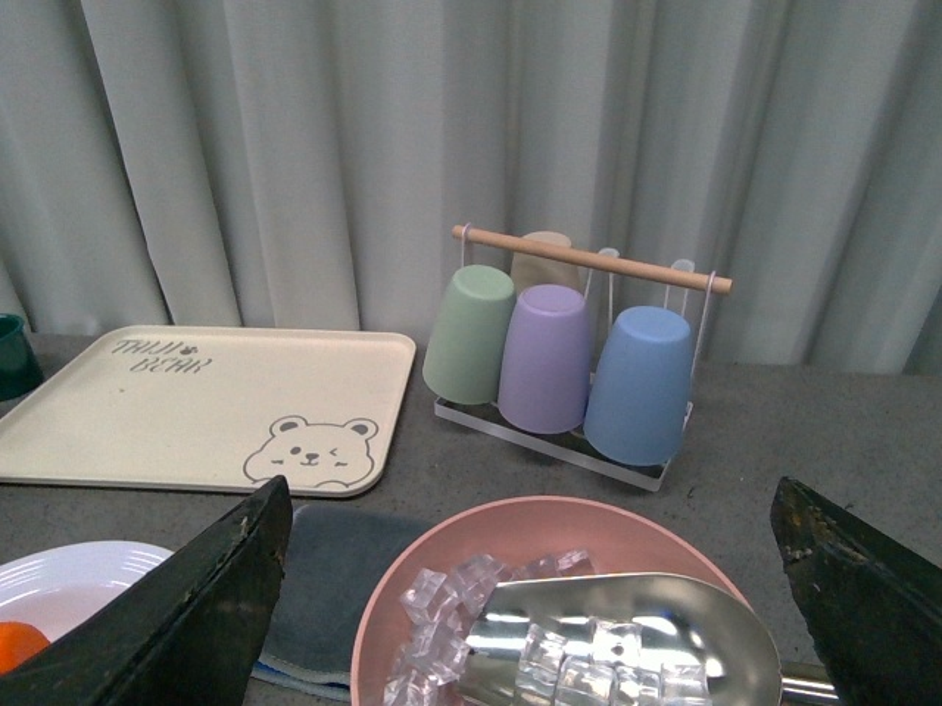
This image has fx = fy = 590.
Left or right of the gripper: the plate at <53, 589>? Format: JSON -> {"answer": "left"}
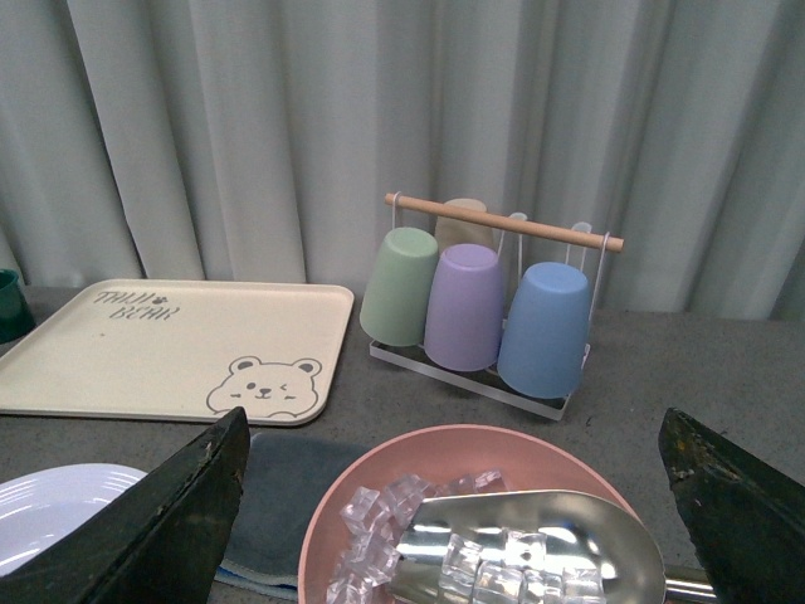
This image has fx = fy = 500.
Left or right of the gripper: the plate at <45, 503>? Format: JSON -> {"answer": "left"}
